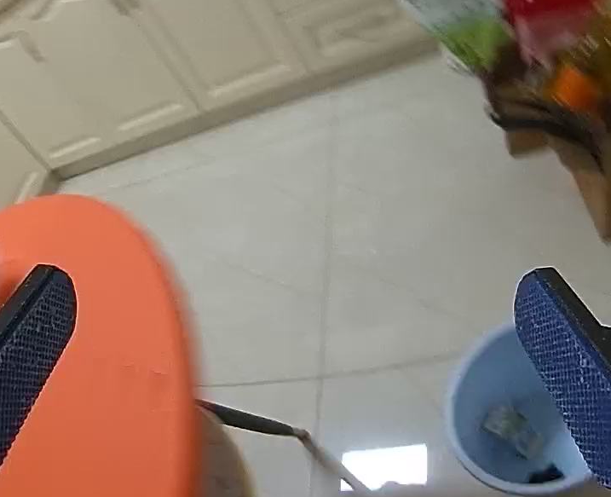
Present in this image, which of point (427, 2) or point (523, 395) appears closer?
point (523, 395)

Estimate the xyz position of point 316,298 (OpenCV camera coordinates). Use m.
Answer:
(0.024, 0.112, 1.158)

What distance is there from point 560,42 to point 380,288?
628 millimetres

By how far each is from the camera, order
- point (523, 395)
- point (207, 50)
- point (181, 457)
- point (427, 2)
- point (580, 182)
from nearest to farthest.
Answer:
point (181, 457), point (523, 395), point (580, 182), point (427, 2), point (207, 50)

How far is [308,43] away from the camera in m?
1.430

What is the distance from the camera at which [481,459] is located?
0.646 metres

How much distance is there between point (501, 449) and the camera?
2.330ft

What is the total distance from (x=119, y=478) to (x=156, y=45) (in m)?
1.449

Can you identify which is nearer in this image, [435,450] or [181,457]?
[181,457]

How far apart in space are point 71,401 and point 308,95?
4.652 ft

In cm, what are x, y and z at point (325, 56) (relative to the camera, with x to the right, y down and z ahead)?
(6.2, -55.8, 146.2)

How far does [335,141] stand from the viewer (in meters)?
1.432

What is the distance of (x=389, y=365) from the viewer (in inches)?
39.23

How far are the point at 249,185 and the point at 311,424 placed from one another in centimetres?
73.7

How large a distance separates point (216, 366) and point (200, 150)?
803mm

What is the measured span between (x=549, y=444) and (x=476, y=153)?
718 mm

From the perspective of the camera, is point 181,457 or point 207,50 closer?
point 181,457

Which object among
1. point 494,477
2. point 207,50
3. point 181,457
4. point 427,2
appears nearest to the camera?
point 181,457

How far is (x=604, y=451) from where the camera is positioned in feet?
0.245

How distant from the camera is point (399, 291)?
3.547 feet

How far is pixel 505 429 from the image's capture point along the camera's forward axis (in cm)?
72.6

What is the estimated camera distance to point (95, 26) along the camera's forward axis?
1.402 meters

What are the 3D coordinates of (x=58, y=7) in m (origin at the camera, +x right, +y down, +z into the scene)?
(-0.763, -0.701, 1.347)
